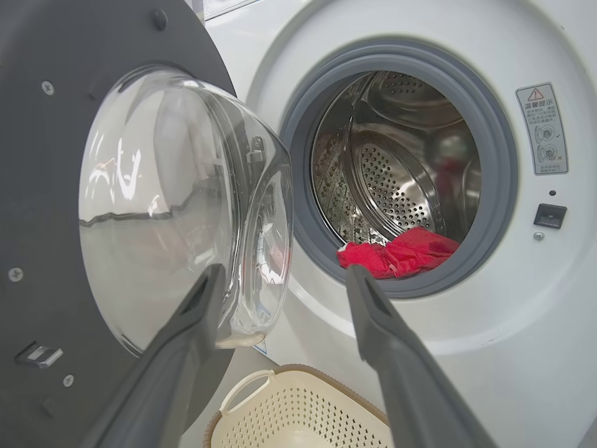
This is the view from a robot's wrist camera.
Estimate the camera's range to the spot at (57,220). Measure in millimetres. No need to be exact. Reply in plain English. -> 165 millimeters, roughly.
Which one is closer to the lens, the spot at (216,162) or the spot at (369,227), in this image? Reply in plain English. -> The spot at (216,162) is closer to the camera.
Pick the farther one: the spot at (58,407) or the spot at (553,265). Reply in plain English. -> That would be the spot at (553,265).
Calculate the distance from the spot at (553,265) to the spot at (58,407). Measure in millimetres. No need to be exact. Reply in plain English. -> It's about 421 millimeters.
